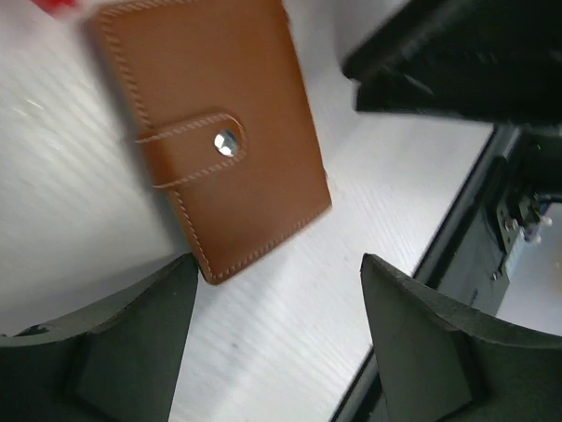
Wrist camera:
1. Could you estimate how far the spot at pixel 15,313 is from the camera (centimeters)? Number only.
11.7
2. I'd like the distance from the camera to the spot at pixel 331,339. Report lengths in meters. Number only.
0.223
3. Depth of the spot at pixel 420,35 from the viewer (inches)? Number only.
5.6
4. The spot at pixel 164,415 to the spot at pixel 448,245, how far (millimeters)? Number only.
281
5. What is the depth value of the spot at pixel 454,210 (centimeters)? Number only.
31.9
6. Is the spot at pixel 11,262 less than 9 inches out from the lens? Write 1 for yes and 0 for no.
1
